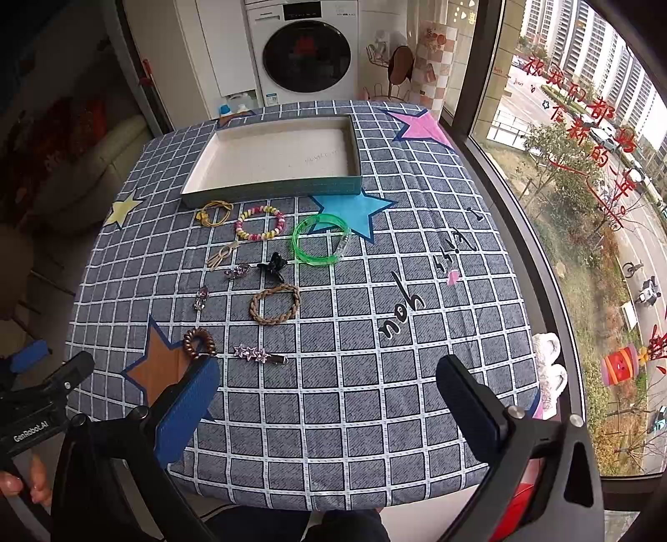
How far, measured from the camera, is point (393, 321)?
0.28m

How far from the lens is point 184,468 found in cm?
20.9

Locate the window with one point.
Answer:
[583, 167]

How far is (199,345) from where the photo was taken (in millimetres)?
277

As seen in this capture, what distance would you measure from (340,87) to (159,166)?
126.8 cm

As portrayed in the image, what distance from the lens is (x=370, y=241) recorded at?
1.084 ft

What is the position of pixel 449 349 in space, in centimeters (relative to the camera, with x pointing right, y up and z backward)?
(14.1, -7.4, -26.3)

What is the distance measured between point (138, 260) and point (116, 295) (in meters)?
0.07

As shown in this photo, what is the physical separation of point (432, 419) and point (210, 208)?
42.8 cm

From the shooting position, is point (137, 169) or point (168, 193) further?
point (137, 169)

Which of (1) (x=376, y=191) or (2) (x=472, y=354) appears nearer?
(2) (x=472, y=354)

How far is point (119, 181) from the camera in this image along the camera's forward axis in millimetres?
891

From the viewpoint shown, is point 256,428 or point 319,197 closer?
point 256,428

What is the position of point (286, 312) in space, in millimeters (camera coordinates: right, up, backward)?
(-46, -32, -292)

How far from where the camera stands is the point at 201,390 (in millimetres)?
88

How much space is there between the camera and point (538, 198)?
80.3cm

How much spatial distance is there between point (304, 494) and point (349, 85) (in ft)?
5.67

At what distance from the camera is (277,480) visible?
207 mm
